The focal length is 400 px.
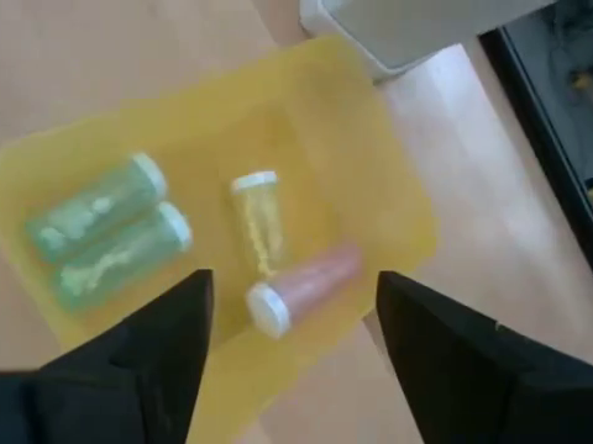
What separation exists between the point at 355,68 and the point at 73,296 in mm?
190

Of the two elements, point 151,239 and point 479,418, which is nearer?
point 479,418

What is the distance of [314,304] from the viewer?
23.2 centimetres

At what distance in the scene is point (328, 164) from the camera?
0.27 meters

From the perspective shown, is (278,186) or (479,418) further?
(278,186)

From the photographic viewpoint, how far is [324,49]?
219 millimetres

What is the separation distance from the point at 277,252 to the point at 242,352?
0.06 m

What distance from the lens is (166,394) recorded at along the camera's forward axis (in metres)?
0.07

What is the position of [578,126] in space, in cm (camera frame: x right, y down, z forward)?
(30.1, -10.3, 45.6)

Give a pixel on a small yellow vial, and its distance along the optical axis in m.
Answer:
(261,221), 0.246 m

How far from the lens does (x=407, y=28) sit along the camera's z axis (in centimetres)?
27.0

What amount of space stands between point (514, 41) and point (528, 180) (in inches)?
5.65

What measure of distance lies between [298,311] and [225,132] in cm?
11.7

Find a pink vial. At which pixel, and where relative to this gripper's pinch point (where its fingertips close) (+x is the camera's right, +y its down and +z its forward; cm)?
(304, 286), offset (0.5, 1.9, 12.0)

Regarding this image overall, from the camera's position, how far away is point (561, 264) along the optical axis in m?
0.43

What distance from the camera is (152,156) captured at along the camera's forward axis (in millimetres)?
215

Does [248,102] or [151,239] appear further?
[248,102]

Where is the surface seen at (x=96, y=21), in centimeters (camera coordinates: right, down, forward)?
(-11.3, -11.4, 21.2)

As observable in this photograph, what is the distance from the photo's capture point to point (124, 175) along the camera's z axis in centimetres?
18.9

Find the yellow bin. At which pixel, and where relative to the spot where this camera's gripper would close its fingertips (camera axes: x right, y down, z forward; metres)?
[382,173], offset (0.052, -0.048, 0.135)
